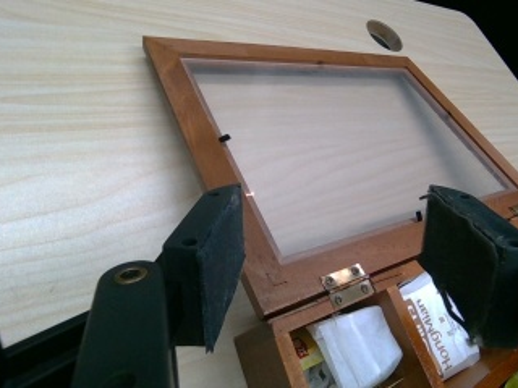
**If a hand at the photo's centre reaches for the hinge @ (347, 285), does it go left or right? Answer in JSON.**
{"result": "right"}

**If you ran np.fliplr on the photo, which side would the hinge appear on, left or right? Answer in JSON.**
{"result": "left"}

